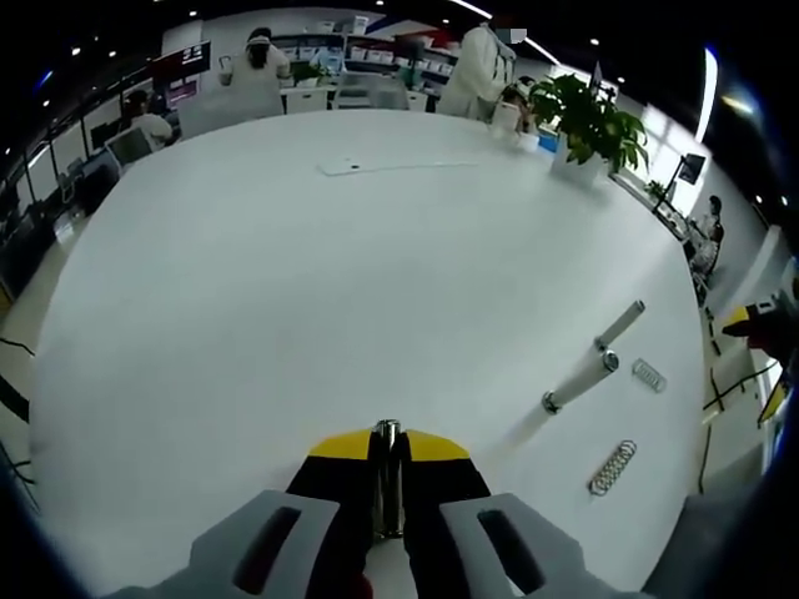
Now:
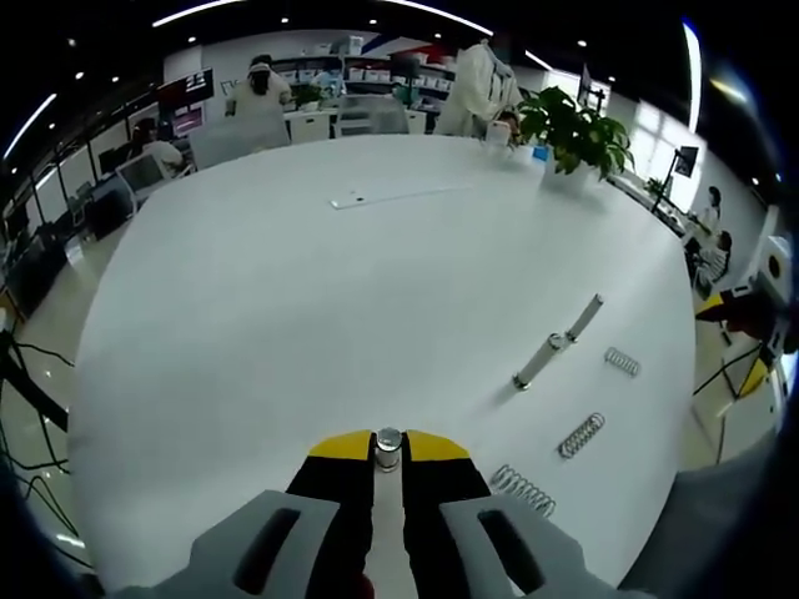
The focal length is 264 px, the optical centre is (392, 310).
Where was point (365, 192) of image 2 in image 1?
[361, 161]
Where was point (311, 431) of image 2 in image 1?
[282, 472]
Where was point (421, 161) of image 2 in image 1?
[424, 136]
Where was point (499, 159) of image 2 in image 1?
[506, 143]
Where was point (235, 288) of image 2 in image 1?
[196, 267]
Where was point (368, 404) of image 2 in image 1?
hidden
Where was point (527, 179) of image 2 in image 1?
[535, 166]
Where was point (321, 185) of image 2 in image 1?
[312, 152]
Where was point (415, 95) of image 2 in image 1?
[417, 77]
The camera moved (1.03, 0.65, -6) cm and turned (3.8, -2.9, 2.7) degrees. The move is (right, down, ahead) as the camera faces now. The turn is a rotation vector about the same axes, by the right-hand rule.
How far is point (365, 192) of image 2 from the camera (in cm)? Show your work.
In image 1: (361, 161)
Lens distortion: too large to triangulate
Depth ≈ 42.7 cm
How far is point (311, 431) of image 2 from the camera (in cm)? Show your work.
In image 1: (282, 472)
Lens distortion: too large to triangulate
Depth ≈ 16.1 cm
